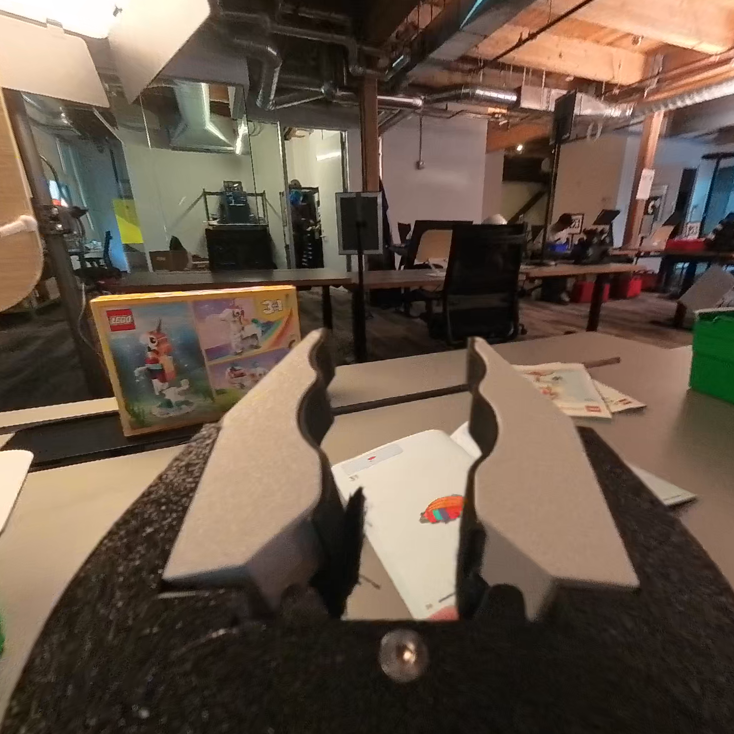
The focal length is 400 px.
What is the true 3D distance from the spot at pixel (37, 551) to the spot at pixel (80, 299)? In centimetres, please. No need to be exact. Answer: 43 centimetres
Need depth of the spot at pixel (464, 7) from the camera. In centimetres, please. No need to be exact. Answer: 338 centimetres
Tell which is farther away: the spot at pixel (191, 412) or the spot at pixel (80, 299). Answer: The spot at pixel (80, 299)
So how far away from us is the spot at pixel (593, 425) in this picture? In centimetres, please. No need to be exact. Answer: 41 centimetres
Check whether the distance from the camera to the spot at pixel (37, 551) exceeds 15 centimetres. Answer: Yes
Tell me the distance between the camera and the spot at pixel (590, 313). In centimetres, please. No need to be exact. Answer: 349 centimetres
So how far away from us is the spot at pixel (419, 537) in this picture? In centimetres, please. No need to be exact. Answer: 26 centimetres
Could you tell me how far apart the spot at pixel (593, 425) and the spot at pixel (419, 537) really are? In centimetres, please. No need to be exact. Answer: 27 centimetres
